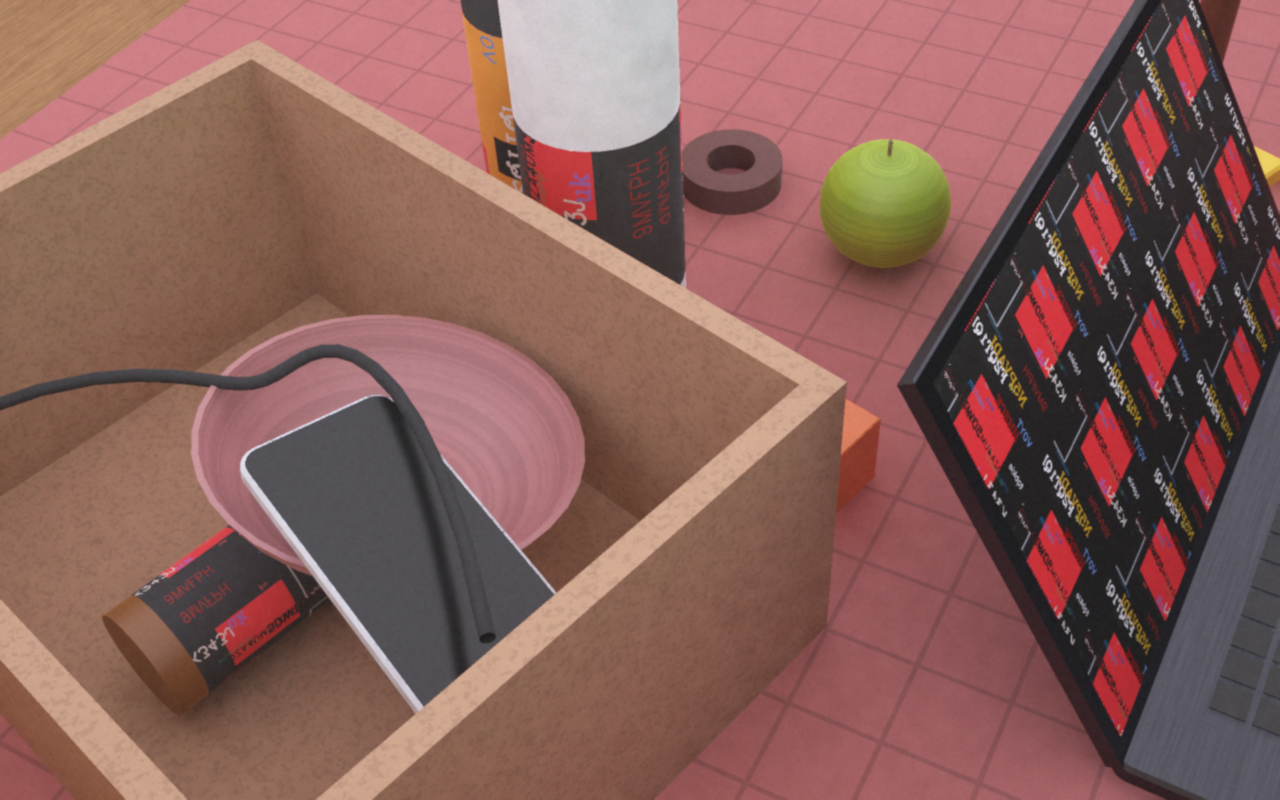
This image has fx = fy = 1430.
Comparing how far the spot at pixel [602, 544] and the spot at pixel [1276, 189] are from the camera, the nearer is the spot at pixel [602, 544].
Of the phone located at [391, 543] and the spot at pixel [856, 55], the camera is closer to the phone located at [391, 543].
The z-distance from the camera to the spot at pixel [839, 515] is 75 centimeters.
